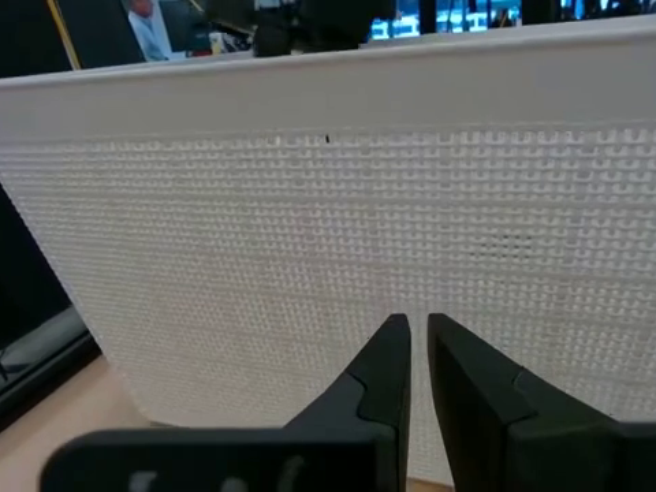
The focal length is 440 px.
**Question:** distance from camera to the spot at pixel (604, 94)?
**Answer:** 0.119 m

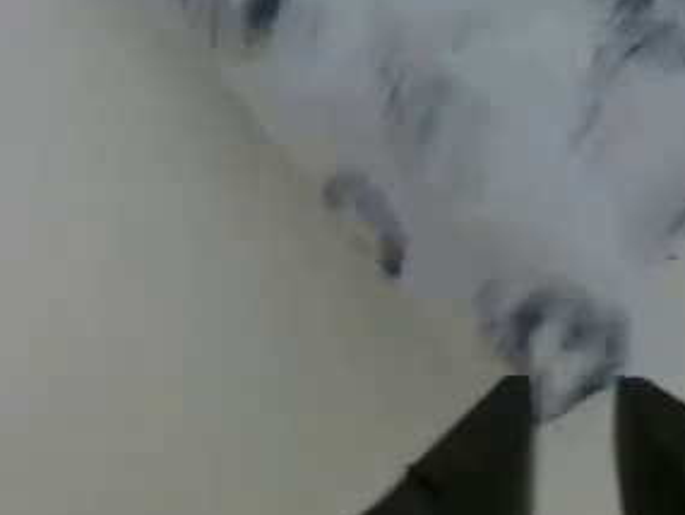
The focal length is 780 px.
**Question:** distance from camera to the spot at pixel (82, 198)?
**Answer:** 0.172 m

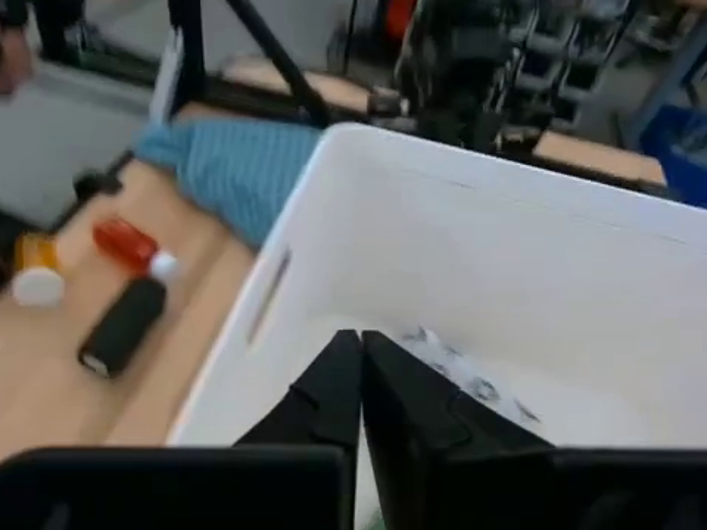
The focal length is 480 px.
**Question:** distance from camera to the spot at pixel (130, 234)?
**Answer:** 0.495 m

